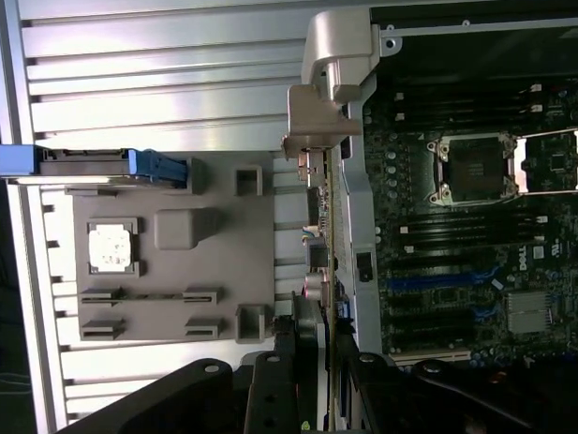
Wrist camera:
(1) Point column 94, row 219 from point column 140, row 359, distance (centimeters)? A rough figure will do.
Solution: 17 cm
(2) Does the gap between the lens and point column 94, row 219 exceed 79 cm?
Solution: No
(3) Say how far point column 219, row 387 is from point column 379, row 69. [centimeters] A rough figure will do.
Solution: 31 cm
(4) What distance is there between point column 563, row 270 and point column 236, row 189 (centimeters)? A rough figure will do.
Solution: 36 cm
